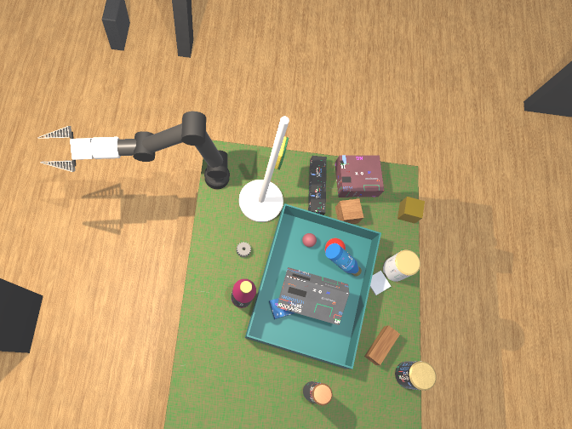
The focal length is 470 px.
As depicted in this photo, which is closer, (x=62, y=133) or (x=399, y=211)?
(x=62, y=133)

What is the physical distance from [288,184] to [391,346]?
1.880ft

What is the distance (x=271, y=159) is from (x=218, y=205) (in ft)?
1.153

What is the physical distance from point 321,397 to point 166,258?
3.546 ft

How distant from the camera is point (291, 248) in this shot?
143.4 centimetres

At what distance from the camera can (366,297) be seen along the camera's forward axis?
4.425 ft

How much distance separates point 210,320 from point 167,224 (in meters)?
0.854

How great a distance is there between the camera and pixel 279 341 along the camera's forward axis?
1344 millimetres

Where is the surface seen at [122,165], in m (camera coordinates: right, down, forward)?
(-0.763, -0.228, 2.136)

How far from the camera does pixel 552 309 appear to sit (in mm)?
2235

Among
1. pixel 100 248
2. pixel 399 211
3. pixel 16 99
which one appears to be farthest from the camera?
pixel 16 99

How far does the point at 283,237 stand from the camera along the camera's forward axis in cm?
144.1

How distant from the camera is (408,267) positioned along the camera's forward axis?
1357 millimetres

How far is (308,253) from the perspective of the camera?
4.718 feet

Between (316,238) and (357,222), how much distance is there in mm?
151

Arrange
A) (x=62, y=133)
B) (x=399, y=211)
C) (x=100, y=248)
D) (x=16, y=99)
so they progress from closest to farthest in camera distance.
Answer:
(x=62, y=133)
(x=399, y=211)
(x=100, y=248)
(x=16, y=99)

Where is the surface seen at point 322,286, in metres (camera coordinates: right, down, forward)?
(0.097, 0.194, 1.275)

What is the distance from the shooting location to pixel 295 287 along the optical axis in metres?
1.282

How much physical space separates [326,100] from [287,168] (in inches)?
39.57

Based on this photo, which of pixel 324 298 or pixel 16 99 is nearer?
pixel 324 298

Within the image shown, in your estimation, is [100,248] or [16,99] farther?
[16,99]

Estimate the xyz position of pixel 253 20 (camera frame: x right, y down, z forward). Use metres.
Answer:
(-0.175, -1.037, 2.492)

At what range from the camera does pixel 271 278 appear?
1.397 m
